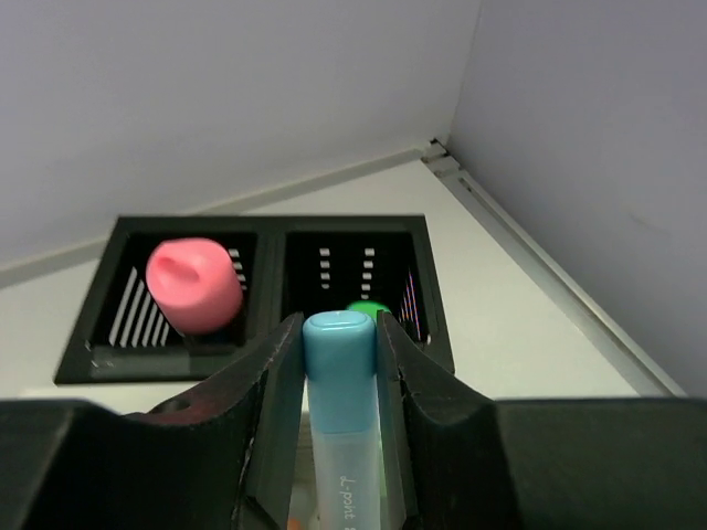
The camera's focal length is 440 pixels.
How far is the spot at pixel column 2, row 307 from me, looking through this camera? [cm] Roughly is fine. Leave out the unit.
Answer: 37
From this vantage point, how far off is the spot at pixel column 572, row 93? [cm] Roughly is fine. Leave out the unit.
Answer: 39
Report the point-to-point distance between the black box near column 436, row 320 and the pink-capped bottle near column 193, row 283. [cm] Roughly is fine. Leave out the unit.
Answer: 12
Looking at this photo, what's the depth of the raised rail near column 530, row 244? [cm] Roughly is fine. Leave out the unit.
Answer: 46
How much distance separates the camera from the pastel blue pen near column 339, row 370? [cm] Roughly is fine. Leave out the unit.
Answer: 13
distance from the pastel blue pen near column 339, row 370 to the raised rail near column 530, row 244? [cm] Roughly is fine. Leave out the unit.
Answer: 39
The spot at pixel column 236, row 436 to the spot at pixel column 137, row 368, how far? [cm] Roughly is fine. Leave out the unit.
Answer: 16
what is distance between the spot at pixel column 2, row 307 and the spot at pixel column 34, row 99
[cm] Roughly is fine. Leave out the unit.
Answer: 18
